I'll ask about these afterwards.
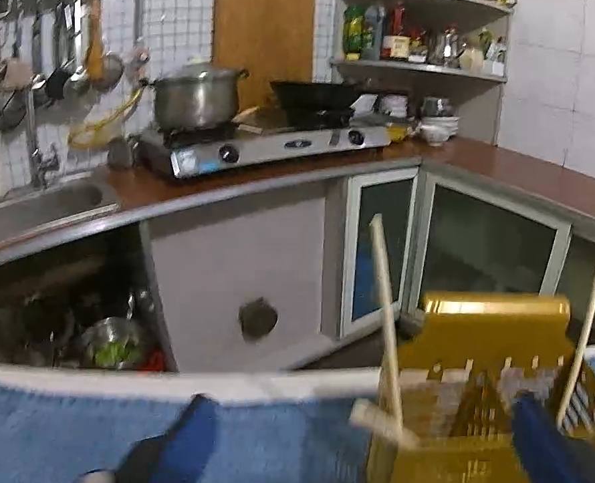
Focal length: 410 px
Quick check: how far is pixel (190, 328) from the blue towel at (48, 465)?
It's about 83cm.
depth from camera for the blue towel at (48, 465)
About 28cm from the camera.
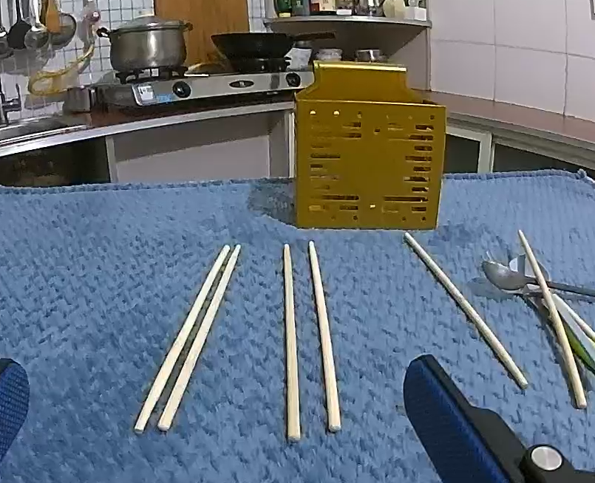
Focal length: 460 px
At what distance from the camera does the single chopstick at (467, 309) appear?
33cm.
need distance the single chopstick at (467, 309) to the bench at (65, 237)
Around 38cm.
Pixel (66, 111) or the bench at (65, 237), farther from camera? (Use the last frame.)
Pixel (66, 111) is further away.
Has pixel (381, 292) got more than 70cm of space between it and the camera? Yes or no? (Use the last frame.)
no
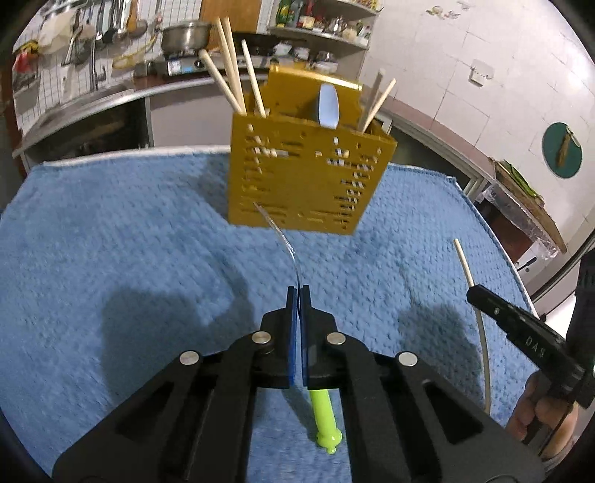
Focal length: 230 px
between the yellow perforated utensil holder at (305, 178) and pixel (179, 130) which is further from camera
Pixel (179, 130) is the more distant one.
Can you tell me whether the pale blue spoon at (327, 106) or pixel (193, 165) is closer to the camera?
Pretty sure it's the pale blue spoon at (327, 106).
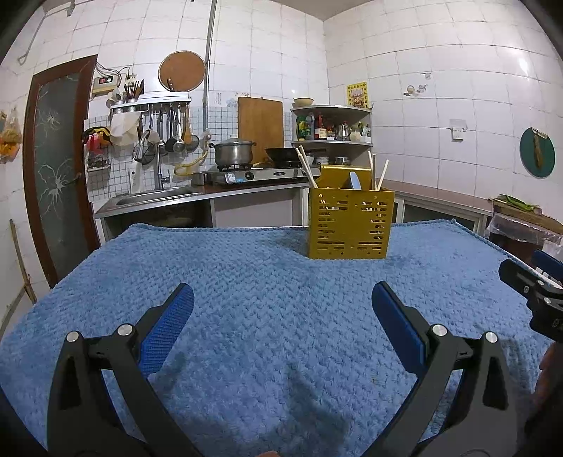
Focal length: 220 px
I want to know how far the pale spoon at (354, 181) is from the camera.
Maybe 40cm.
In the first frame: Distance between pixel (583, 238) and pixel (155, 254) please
Straight line: 109cm.
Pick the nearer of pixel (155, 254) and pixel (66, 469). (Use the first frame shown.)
It looks like pixel (66, 469) is nearer.
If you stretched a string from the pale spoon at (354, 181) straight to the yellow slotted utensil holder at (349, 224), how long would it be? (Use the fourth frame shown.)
It's about 9cm.
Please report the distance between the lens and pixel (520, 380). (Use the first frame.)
About 25cm.
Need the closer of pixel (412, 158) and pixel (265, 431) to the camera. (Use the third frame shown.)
That's pixel (265, 431).
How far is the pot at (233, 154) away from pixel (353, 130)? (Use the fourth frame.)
Approximately 113cm.
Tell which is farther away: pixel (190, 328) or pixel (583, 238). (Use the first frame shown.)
The farther one is pixel (190, 328).
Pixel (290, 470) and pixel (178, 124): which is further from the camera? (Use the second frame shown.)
Pixel (178, 124), I'd say.
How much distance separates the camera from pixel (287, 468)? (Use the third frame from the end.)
20cm, roughly.
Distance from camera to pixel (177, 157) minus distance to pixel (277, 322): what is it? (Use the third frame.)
Around 22cm deeper.
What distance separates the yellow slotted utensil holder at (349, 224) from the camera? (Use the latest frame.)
About 37cm from the camera.
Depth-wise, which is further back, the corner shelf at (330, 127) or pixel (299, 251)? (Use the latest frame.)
I'd go with the corner shelf at (330, 127).
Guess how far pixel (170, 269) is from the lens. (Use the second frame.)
Pixel (170, 269) sits about 37cm away.
